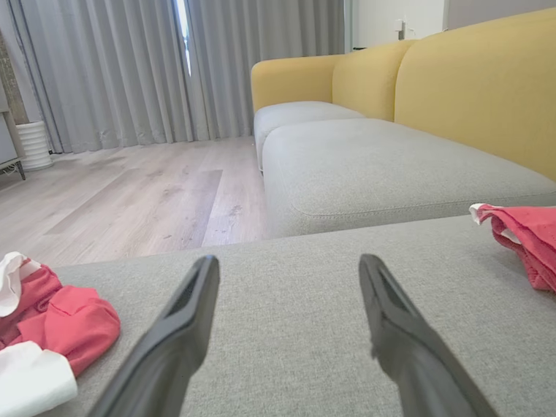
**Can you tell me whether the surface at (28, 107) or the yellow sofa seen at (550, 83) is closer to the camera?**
yellow sofa seen at (550, 83)

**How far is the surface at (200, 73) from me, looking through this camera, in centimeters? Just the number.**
349.1

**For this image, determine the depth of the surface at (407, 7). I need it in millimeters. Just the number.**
2098

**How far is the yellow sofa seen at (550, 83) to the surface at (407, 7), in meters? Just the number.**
1.615

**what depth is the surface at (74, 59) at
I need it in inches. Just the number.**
132.6

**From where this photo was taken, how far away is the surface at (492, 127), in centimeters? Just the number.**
94.8

